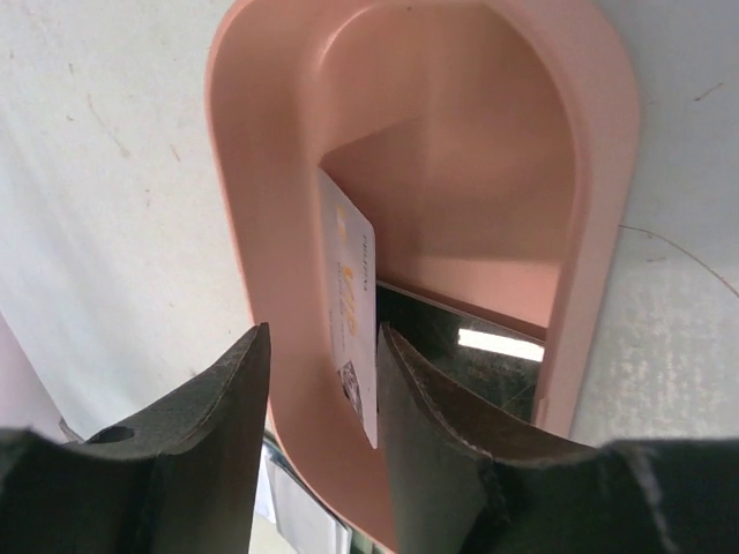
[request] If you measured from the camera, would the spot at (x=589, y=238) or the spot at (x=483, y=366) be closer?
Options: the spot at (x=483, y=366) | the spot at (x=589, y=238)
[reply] the spot at (x=589, y=238)
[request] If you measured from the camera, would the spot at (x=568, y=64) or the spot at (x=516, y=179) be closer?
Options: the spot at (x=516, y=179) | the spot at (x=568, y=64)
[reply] the spot at (x=568, y=64)
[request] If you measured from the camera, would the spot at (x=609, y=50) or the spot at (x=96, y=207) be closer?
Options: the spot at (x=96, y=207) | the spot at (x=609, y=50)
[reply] the spot at (x=609, y=50)
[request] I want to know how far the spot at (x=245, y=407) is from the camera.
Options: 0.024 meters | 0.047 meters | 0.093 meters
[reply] 0.093 meters
